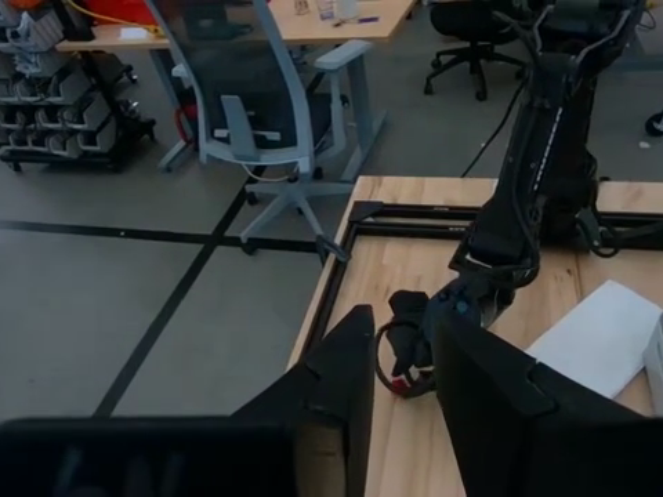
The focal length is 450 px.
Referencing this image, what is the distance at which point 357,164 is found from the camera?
8.352 ft

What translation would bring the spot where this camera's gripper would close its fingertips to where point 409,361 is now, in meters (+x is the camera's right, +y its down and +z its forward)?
(0.074, 0.112, 0.410)

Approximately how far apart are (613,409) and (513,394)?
13 millimetres

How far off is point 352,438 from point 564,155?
0.656 metres

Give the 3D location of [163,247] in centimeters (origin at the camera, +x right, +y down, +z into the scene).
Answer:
(-86.9, -0.3, 238.8)

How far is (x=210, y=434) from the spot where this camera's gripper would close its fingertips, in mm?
78

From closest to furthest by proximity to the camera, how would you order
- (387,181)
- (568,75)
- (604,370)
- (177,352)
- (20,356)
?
(568,75) < (604,370) < (387,181) < (177,352) < (20,356)

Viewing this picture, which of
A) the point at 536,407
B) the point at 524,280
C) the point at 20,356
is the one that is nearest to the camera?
the point at 536,407

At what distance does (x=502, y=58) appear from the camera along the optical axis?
305.7 cm

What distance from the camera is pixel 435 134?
2.736m

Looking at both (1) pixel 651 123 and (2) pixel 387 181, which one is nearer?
(2) pixel 387 181

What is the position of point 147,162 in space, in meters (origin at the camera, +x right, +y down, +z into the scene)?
(-1.235, -0.581, 3.094)

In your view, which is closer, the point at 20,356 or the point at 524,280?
the point at 524,280

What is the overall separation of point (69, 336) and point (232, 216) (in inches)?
37.36

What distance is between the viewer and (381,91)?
3274mm

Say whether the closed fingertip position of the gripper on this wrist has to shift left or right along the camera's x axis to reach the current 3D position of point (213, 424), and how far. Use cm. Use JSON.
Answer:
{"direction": "left", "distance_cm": 2.7}

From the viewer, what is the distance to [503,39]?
2.907 metres

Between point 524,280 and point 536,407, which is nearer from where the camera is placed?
point 536,407

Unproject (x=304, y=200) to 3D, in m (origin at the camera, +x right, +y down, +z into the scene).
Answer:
(-0.129, -0.234, 2.223)

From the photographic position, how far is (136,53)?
4.364m

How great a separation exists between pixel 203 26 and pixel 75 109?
68.21 inches

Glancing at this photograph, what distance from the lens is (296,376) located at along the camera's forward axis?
7.0 cm

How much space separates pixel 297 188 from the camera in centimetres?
226.1

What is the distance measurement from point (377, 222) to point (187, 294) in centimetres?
146.6

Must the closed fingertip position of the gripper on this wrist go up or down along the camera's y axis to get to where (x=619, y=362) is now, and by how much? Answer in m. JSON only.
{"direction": "down", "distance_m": 0.134}

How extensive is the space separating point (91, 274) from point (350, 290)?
6.551ft

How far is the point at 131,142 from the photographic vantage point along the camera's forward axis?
10.402 feet
